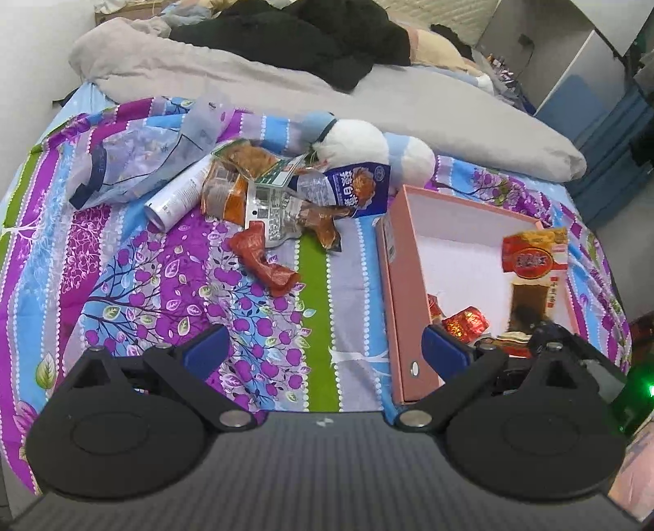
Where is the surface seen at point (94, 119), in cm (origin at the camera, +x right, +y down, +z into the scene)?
(-50.7, -29.9, 47.4)

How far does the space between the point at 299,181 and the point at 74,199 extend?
15.49 inches

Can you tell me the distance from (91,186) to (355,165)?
1.485 feet

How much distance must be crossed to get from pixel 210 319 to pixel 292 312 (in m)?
0.120

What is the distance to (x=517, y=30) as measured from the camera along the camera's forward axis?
1.372 metres

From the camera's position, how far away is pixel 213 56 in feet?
1.895

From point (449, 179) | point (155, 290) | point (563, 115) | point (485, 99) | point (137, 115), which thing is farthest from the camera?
point (563, 115)

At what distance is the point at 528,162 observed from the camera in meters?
0.782

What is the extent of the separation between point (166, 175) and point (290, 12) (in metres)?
0.693

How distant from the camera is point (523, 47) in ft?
4.819

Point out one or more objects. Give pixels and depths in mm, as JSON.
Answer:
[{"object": "floral bedsheet", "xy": [163, 278], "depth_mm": 400}, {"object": "white tube", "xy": [179, 191], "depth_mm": 436}, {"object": "crumpled red wrapper", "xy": [262, 263], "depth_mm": 443}, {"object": "blue pouch", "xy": [351, 188], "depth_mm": 522}]

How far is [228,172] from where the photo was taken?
459 millimetres

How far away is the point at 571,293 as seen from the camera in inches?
23.61

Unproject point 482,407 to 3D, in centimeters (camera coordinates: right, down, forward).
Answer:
(3.6, 3.5, 5.8)

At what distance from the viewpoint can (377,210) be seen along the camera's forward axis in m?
0.570

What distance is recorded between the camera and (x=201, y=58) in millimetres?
569

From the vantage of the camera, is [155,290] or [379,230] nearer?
[155,290]
